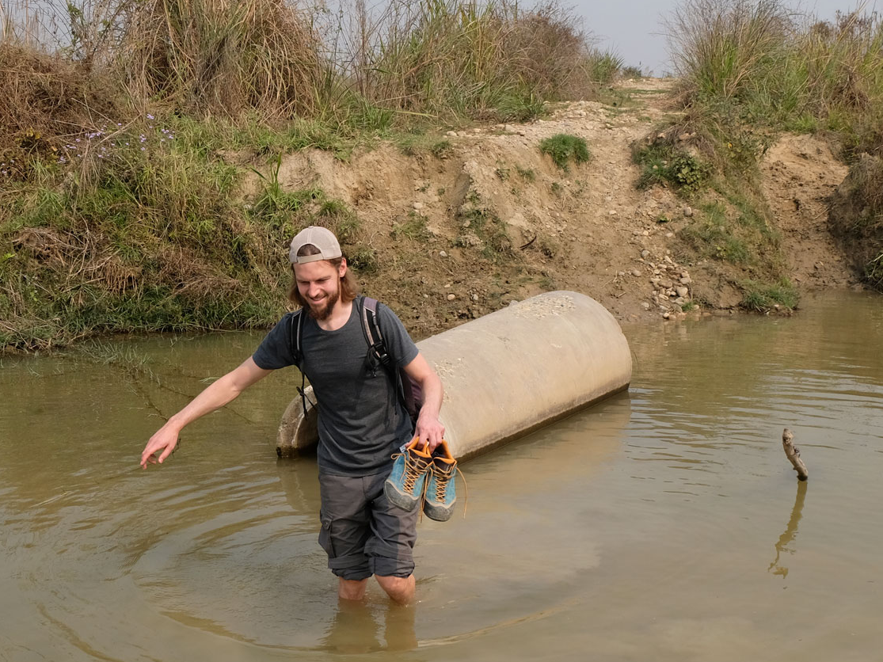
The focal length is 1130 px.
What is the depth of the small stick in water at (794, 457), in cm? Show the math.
Edge pixels: (784, 428), (804, 481)
Real size ~ 28.5 cm
Size in pixels = sqrt((804 - 784)**2 + (481 - 428)**2) = 57 px
Depth = focal length * real size / size in pixels = 1130 * 28.5 / 57 = 565.0 cm
